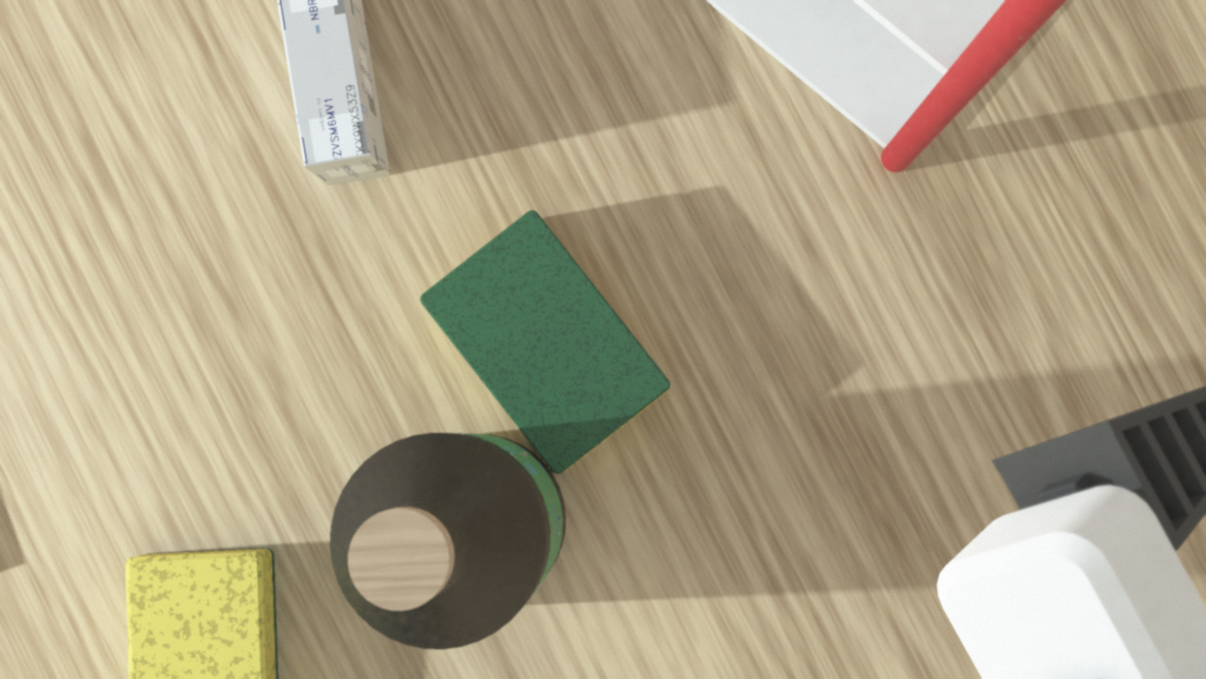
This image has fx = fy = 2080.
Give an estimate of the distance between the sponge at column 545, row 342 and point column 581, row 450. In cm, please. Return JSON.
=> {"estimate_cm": 4.8}
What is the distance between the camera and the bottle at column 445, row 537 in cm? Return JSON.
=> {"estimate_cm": 62.0}
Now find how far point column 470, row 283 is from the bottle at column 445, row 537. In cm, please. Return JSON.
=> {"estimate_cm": 27.8}
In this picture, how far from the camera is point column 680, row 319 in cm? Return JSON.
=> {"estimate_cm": 91.8}
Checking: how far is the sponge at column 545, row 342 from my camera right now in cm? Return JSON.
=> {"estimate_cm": 88.3}
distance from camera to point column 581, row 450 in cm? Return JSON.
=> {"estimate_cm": 88.0}
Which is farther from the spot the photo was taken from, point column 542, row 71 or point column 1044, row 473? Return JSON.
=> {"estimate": "point column 542, row 71"}
